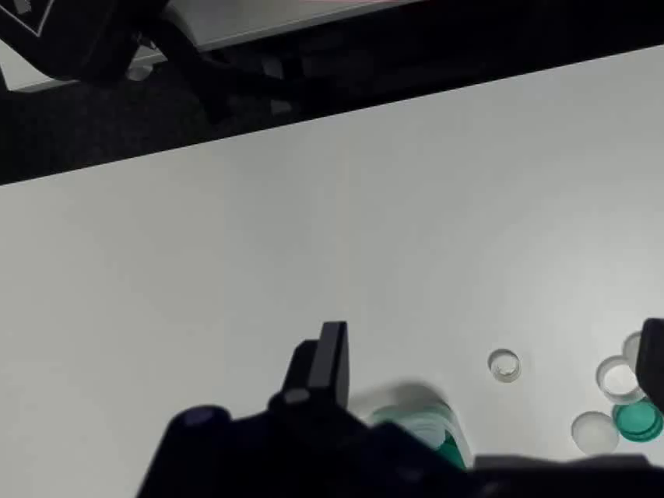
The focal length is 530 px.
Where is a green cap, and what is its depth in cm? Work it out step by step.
Position in the image: (639, 421)
Edge pixels: (633, 402), (644, 442)
Size in pixels = √((644 − 633)² + (442 − 402)²) = 41 px
Real size ≈ 4.0 cm
Distance = focal length × real size ÷ size in pixels = 530 × 4.0 ÷ 41 = 51.7 cm
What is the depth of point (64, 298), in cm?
55.4
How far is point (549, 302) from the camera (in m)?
0.47
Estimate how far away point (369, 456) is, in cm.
9.1
